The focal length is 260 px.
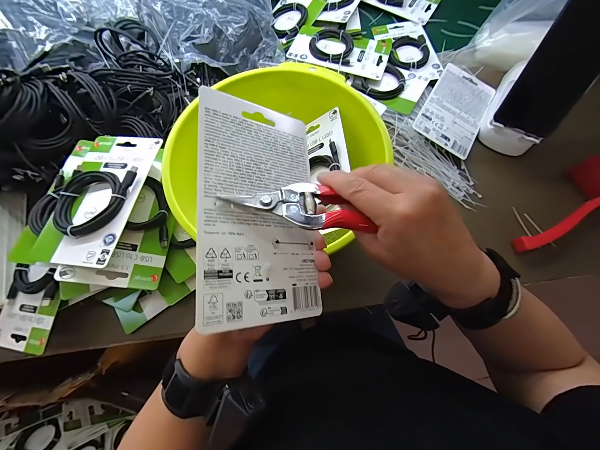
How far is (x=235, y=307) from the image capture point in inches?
6.75

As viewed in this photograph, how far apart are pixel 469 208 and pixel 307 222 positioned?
0.331 m

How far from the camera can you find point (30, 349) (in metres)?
0.312

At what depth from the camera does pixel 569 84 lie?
50.4 cm

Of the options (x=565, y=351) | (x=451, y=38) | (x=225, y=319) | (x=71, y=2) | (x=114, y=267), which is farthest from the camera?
(x=451, y=38)

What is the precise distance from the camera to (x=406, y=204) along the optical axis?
0.173 meters

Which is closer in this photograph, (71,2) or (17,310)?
(17,310)

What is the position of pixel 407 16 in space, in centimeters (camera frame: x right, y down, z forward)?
(22.5, -43.6, 53.9)

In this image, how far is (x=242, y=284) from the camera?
17.8cm

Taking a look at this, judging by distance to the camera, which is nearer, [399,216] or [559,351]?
[399,216]

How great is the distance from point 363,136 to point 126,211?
314 mm

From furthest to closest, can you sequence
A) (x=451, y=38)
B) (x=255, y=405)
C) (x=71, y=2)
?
(x=451, y=38) → (x=71, y=2) → (x=255, y=405)

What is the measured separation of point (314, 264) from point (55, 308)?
0.339 meters

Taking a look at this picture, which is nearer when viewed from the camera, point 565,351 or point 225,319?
point 225,319

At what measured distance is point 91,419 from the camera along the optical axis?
0.553 metres

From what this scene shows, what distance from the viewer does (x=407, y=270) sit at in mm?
195

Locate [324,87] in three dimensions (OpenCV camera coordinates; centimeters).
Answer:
(3.4, -19.1, 35.6)

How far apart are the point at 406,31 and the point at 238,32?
1.115 feet

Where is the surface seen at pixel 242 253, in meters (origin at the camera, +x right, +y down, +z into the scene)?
(-0.041, 0.020, 0.184)

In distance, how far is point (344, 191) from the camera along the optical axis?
0.196 meters

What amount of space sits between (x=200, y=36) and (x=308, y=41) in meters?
0.191

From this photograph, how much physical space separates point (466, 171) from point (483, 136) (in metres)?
0.077

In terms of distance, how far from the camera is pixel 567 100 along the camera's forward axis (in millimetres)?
516
